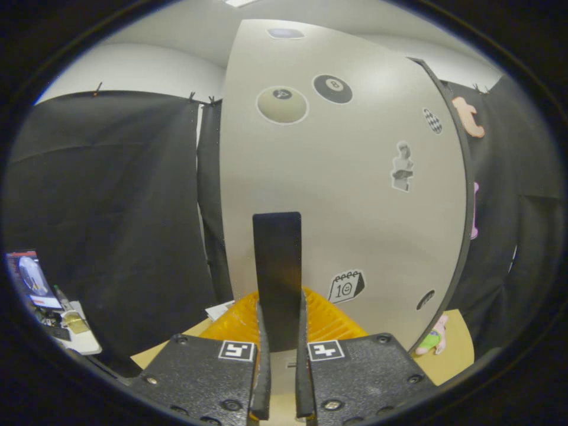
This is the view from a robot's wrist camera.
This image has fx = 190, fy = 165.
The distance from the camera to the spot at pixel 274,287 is 125 mm.
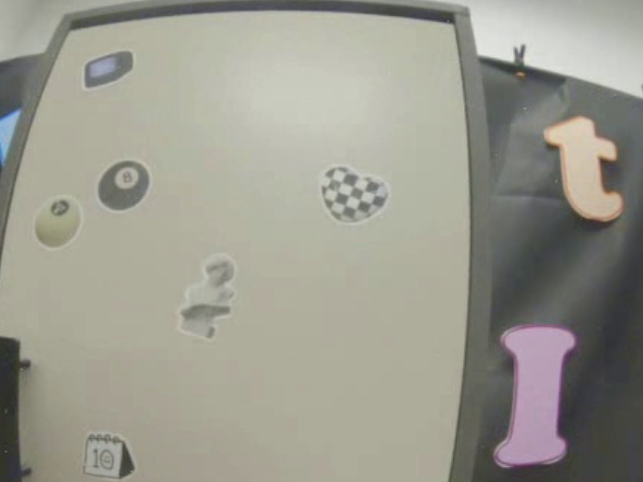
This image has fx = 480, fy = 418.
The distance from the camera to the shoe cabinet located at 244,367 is 362 mm.
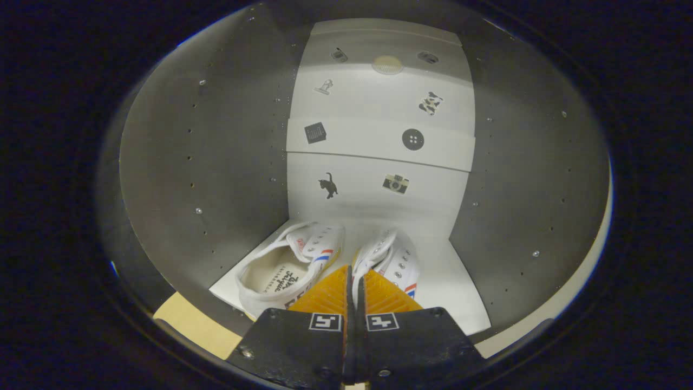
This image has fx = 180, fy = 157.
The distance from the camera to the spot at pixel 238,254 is 209 mm.
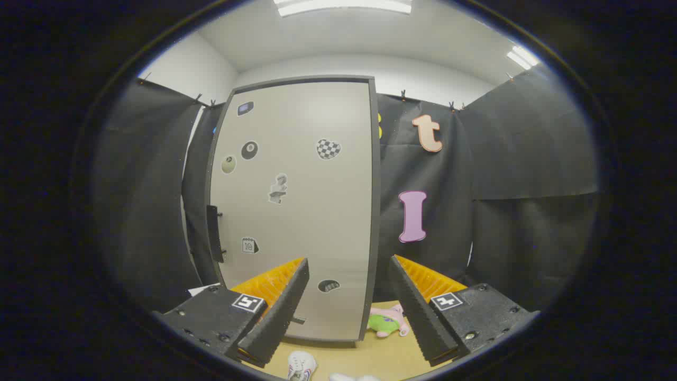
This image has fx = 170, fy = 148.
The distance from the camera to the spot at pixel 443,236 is 883 mm.
